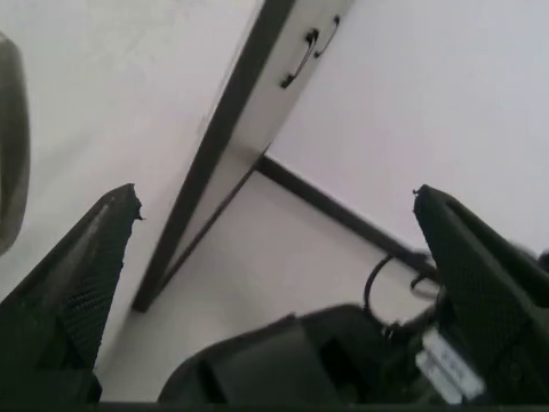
How far into the scene is point [66, 268], counting from the camera? Roughly is fine.

~8 cm

Say the depth of point [108, 248]. Roughly is fine.

~10 cm

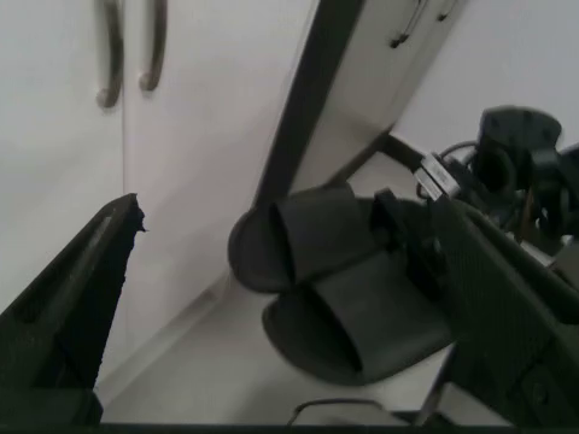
How far into the scene is point [210, 406], counting from the camera? Roughly is fine.

~72 cm

Say the depth of point [426, 123]. Roughly is fine.

~134 cm

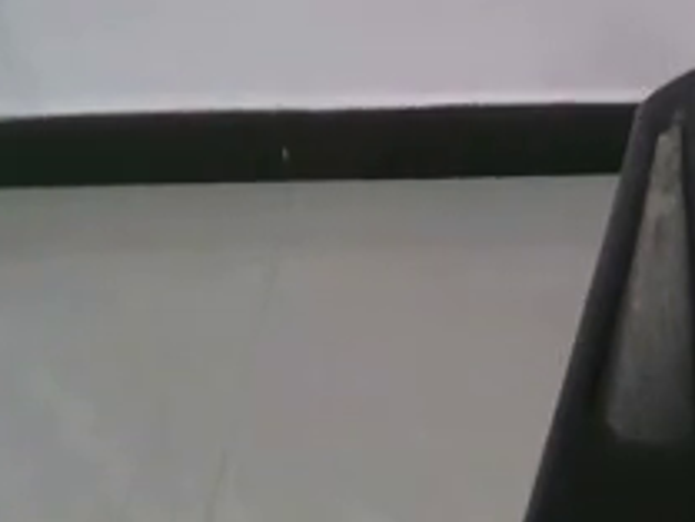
How far into the scene is point [304, 41], counting from the camera? Roughly is fine.

~71 cm

Say the depth of point [374, 347]. Roughly is fine.

~69 cm

